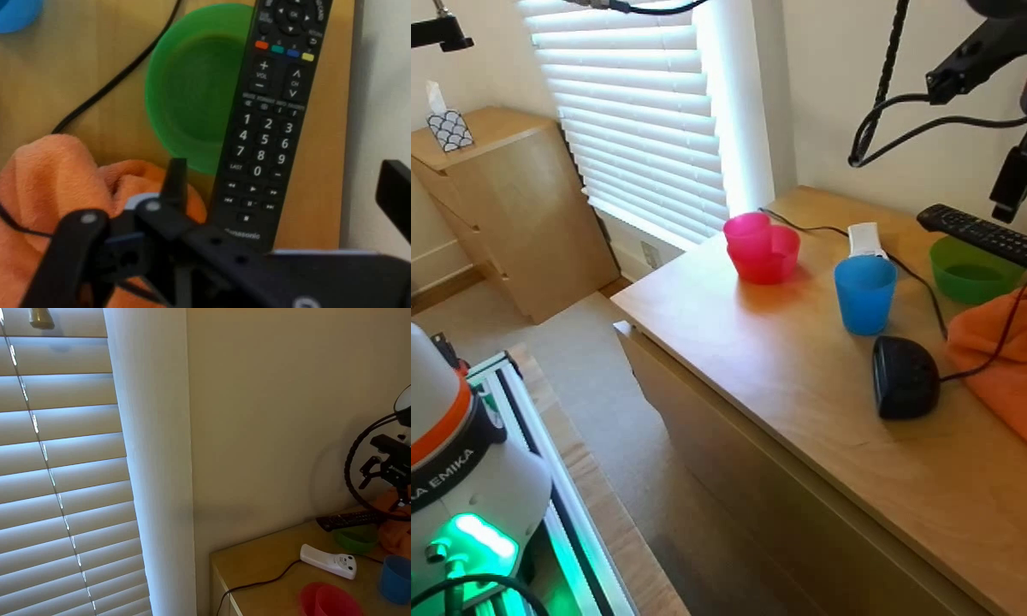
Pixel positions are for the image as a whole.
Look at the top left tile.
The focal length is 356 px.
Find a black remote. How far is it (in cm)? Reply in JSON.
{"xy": [285, 86], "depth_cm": 23.0}
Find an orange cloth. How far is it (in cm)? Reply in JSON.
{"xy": [48, 202], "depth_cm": 24.2}
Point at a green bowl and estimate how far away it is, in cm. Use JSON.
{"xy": [203, 76], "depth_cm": 28.9}
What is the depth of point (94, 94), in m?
0.27
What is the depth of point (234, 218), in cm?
23.7
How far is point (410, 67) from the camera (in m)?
0.28
